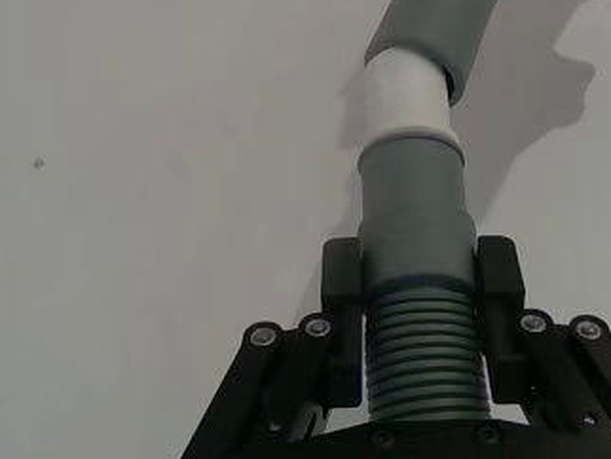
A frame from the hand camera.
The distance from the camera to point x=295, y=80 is 397 mm.
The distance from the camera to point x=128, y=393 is 310 mm.
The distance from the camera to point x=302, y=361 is 155 mm.
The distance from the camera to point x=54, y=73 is 444 mm.
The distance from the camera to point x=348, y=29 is 408 mm.
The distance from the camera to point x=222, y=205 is 357 mm.
